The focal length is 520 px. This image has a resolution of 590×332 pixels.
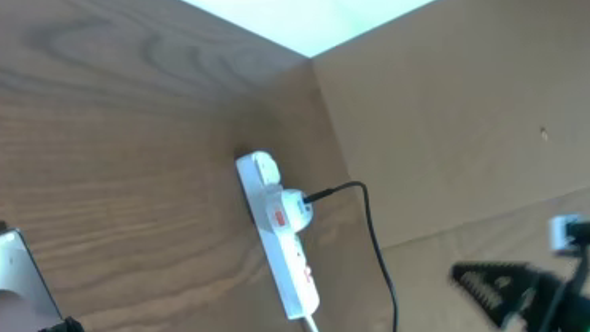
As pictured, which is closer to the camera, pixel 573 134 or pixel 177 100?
pixel 177 100

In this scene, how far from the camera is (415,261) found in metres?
0.99

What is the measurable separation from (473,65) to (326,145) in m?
0.31

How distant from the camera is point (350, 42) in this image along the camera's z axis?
1040 mm

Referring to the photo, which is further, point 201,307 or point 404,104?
point 404,104

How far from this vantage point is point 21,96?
38.3 cm

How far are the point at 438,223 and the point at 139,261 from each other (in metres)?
0.68

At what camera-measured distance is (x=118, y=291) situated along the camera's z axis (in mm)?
398

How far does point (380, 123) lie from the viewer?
1016 millimetres

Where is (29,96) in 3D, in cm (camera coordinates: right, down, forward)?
(-19.6, -5.2, 38.9)

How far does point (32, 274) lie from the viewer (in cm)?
33.6

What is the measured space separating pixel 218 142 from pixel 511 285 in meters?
0.35

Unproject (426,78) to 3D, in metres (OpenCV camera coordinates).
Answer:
(0.252, -0.166, 0.977)

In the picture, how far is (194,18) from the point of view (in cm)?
67.8

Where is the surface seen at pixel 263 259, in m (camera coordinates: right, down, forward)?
(-0.037, 0.112, 0.613)

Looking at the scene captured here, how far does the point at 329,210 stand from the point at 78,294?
55.1 cm

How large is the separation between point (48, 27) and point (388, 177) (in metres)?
0.71

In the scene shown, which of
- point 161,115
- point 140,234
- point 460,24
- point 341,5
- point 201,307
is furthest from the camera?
point 460,24

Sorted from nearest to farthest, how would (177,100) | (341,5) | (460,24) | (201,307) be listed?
(201,307) < (177,100) < (341,5) < (460,24)

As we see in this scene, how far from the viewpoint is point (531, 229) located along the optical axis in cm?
90.1

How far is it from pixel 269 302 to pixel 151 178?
211 mm

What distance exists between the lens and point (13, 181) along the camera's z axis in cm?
35.2

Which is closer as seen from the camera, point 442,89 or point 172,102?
point 172,102
